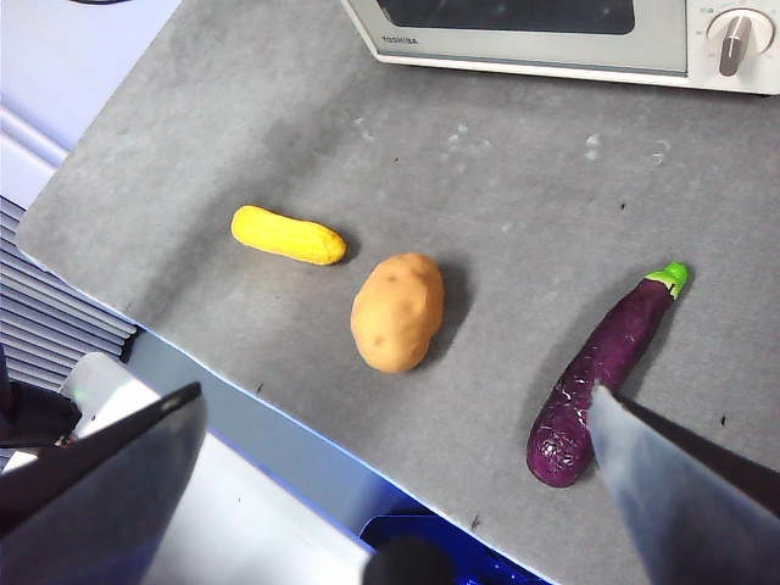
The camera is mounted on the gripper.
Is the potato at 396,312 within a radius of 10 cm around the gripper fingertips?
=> No
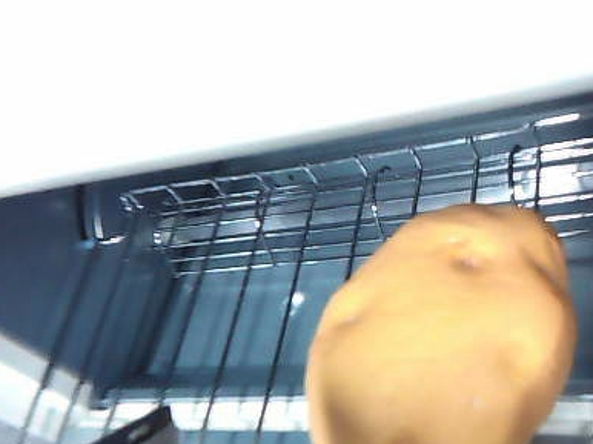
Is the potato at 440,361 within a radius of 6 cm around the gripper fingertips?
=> Yes
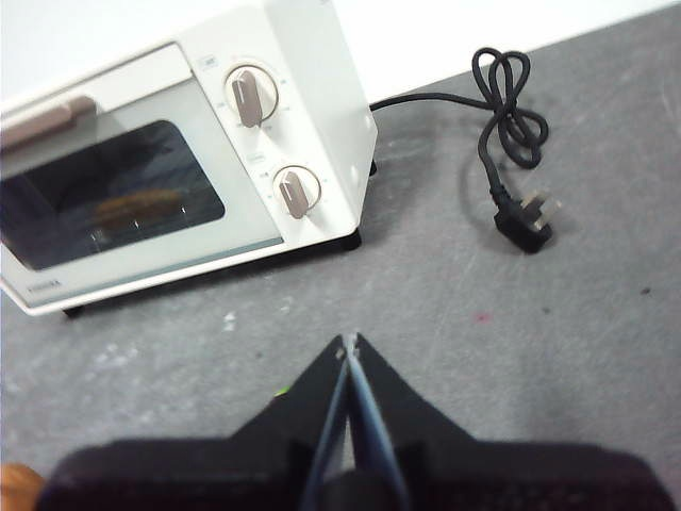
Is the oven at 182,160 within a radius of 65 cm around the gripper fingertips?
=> Yes
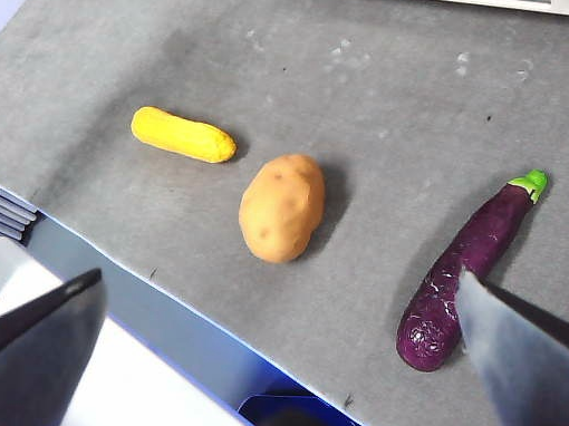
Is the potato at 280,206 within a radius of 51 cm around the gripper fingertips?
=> Yes
